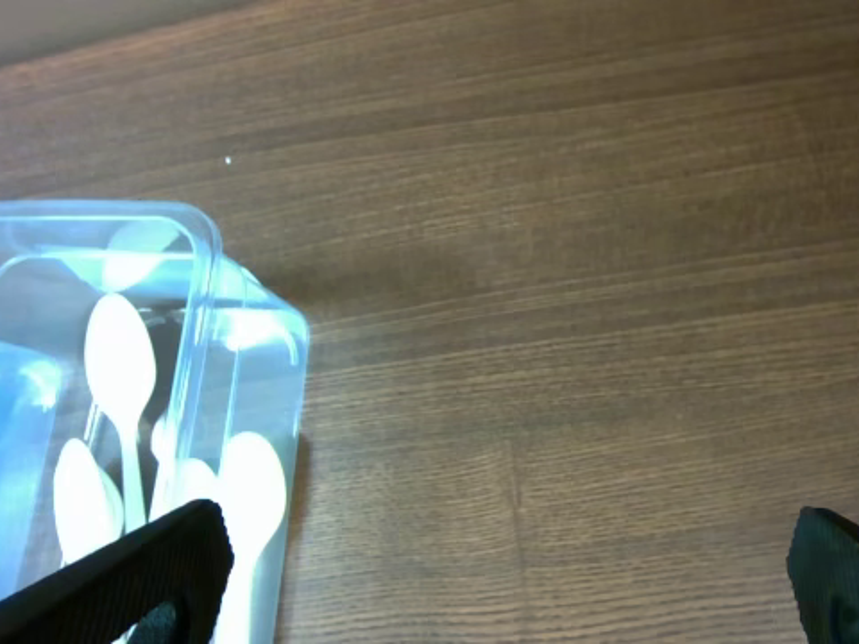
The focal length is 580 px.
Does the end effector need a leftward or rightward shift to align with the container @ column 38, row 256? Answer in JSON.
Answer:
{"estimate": "left"}
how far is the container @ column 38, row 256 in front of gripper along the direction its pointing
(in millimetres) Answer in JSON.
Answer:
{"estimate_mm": 159}
